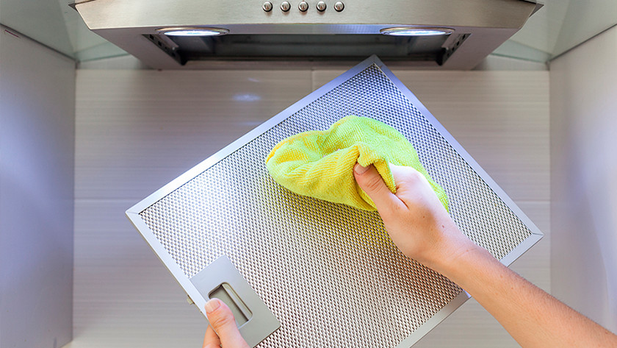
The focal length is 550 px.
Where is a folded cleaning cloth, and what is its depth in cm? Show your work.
Pixel: (339, 158)
Edges: (266, 164), (417, 158)
Size in the image = √((417 - 266)² + (164 - 158)²) = 151 px
Physical size ≈ 14.5 cm
Depth = focal length × physical size / size in the image = 550 × 14.5 / 151 = 52.8 cm
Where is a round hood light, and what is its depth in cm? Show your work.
Pixel: (416, 31)
Edges: (379, 31), (453, 31)
Size in the image = 453 - 379 = 74 px
Physical size ≈ 7.4 cm
Depth = focal length × physical size / size in the image = 550 × 7.4 / 74 = 55.0 cm
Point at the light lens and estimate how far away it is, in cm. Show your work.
Pixel: (193, 32)
Edges: (157, 30), (228, 32)
Size in the image = √((228 - 157)² + (32 - 30)²) = 71 px
Physical size ≈ 7.1 cm
Depth = focal length × physical size / size in the image = 550 × 7.1 / 71 = 55.0 cm
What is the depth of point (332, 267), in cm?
53.1
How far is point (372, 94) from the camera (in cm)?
61.0
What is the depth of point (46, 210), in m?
0.697
